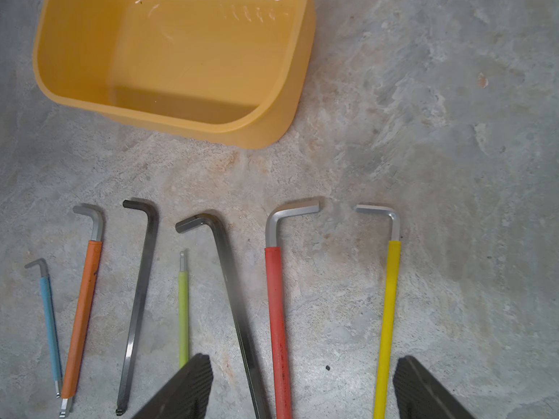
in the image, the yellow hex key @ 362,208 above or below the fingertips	above
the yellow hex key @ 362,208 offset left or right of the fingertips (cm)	right 4.9
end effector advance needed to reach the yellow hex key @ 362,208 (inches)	5.2
